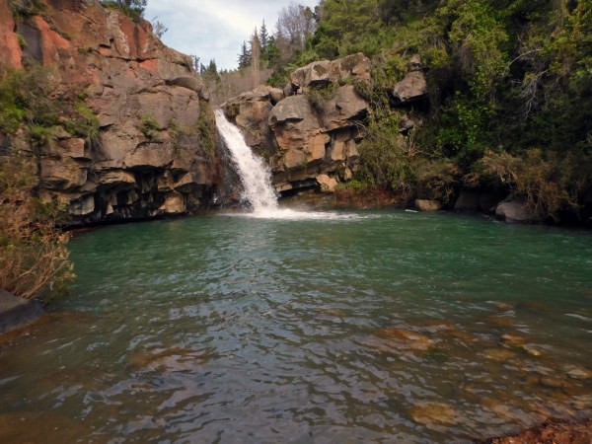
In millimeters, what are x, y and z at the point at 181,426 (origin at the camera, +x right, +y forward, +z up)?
(-1115, 3967, -1986)

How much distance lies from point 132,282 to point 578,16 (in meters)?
17.6

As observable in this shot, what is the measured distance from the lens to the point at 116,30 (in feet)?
62.2

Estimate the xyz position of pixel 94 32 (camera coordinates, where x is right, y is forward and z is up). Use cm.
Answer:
(-893, 1811, 841)

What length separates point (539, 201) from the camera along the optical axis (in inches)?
591

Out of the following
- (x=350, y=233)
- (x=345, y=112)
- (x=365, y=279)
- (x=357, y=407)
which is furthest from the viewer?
(x=345, y=112)

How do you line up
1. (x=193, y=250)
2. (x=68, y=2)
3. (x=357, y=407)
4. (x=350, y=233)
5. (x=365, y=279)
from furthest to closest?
1. (x=68, y=2)
2. (x=350, y=233)
3. (x=193, y=250)
4. (x=365, y=279)
5. (x=357, y=407)

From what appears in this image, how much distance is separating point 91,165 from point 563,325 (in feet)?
54.6

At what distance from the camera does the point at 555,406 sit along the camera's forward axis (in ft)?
13.4

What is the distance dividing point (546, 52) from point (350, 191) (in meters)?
11.9

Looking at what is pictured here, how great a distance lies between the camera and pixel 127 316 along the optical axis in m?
6.80

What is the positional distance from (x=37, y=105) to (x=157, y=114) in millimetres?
5433

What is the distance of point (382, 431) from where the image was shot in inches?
151

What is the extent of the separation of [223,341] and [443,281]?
481 cm

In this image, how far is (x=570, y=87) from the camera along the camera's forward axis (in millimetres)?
14039

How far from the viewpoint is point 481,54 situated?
19.2m

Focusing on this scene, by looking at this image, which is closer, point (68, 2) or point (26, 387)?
point (26, 387)

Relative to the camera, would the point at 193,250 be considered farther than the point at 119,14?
No

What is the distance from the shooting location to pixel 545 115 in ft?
54.5

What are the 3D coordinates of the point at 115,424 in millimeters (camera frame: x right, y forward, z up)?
(-1751, 3977, -1971)

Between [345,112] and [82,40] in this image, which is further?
[345,112]

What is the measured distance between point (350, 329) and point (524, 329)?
97.5 inches

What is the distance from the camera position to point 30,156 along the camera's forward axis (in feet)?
47.3
